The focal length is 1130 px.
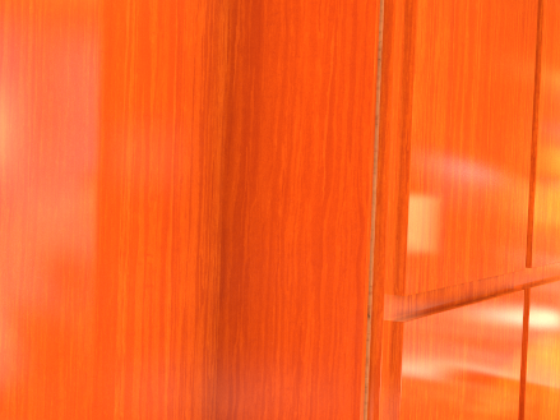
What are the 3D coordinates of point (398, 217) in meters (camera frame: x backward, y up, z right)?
(-2.17, -0.01, 0.23)

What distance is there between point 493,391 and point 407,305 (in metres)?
0.54

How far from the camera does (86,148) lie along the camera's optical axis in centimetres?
190

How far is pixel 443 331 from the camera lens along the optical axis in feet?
7.72

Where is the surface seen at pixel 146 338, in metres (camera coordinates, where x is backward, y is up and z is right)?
(-2.08, -0.24, -0.25)

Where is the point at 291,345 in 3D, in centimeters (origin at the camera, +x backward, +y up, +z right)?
(-220, -26, 2)

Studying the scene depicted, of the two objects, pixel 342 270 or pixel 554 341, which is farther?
pixel 554 341

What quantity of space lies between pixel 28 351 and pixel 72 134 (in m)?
0.36

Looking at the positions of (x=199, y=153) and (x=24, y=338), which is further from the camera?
(x=199, y=153)

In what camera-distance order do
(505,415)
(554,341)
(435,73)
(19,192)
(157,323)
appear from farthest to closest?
(554,341)
(505,415)
(435,73)
(157,323)
(19,192)

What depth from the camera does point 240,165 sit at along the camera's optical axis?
2.25 metres

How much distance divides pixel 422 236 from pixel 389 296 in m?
0.15

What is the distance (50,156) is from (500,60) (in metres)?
1.18

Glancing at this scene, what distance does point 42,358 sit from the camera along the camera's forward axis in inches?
72.1

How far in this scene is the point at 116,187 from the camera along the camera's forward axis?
1.98 meters

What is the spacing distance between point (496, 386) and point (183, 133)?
1.04 meters

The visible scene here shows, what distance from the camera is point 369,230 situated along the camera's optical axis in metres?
2.13

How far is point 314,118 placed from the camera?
7.11 feet

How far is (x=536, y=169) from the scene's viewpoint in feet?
9.36

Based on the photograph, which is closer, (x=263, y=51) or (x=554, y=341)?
(x=263, y=51)

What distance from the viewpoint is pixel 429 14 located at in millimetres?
2195

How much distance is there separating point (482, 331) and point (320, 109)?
728 mm

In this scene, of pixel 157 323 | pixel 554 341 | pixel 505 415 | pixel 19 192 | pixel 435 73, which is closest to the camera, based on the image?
pixel 19 192
